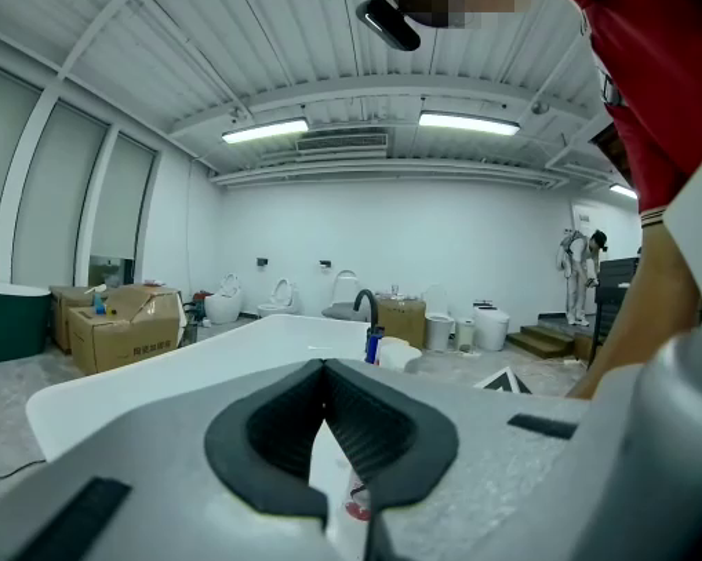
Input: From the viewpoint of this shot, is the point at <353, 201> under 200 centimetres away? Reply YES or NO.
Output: NO
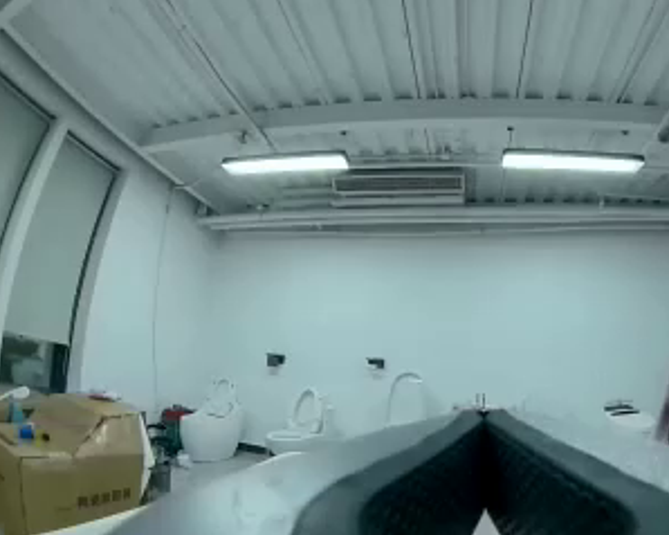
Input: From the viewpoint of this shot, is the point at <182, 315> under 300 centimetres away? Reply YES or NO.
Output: NO
